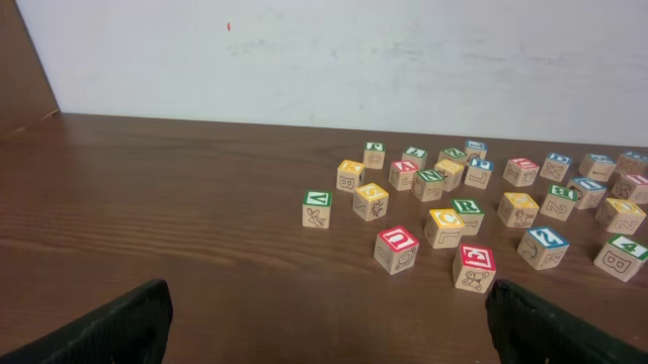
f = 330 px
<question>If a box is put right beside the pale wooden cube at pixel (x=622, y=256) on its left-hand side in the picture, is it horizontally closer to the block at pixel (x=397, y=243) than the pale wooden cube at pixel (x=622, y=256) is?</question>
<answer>yes</answer>
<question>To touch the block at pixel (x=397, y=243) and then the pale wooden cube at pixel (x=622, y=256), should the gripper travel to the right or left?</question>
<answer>right</answer>
